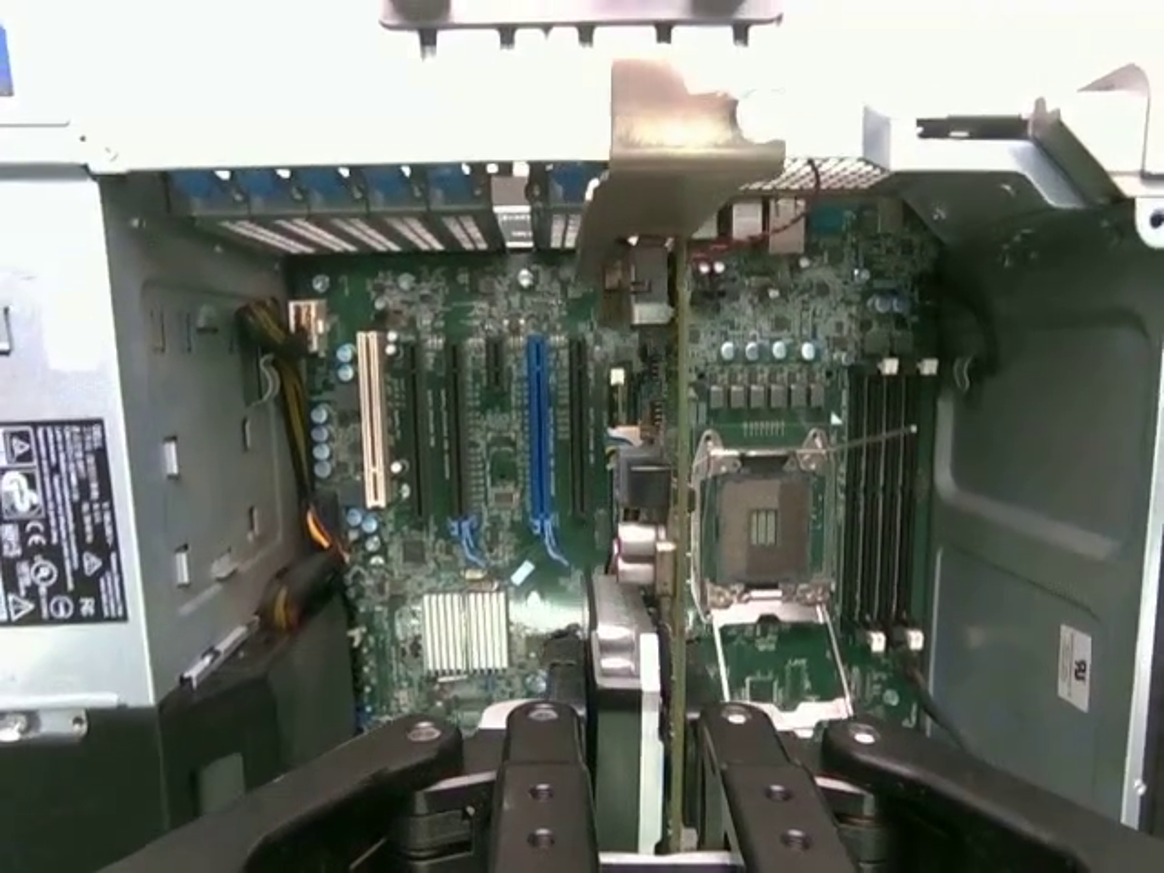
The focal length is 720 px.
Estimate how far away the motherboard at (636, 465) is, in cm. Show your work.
Physical size ~ 31.3 cm
Opposite edges: (315, 469), (924, 462)
Apparent size = sqrt((924 - 315)**2 + (469 - 462)**2) = 609 px
Distance = focal length * physical size / apparent size = 720 * 31.3 / 609 = 37.0 cm
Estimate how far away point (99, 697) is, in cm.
22.4
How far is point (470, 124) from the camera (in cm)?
20.3
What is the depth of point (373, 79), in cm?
35.8
